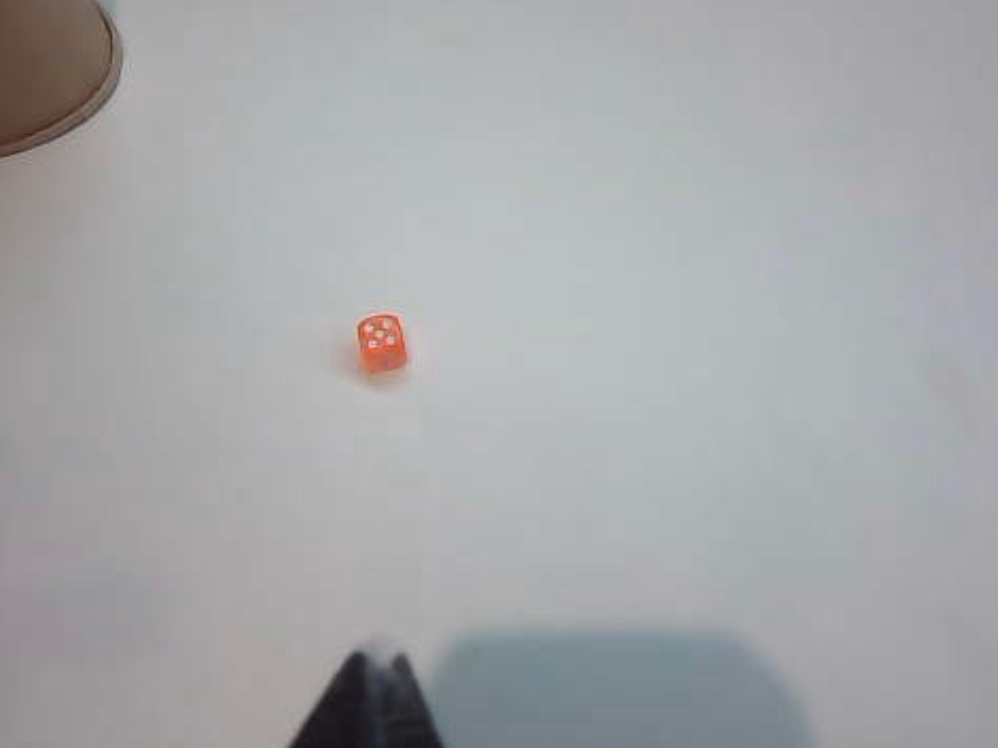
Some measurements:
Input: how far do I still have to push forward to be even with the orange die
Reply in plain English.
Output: Along the tool axis, the orange die sits beyond the tool tip by 15.3 centimetres.
